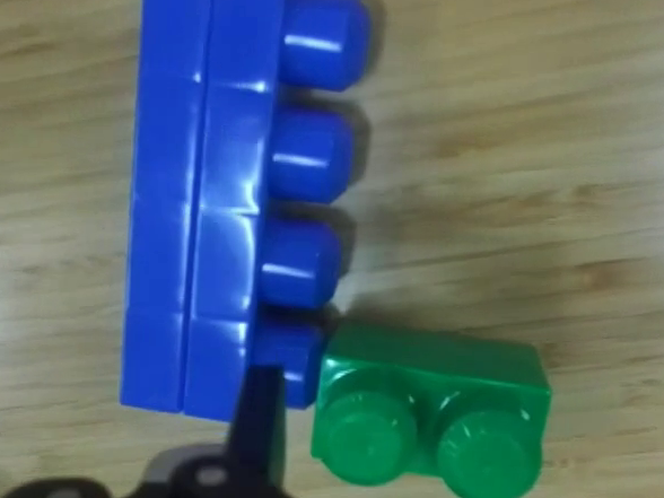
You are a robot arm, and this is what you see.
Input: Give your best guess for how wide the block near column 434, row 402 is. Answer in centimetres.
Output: About 6.1 cm, judging by the image.
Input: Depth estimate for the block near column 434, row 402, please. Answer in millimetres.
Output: It's roughly 228 mm from the lens.
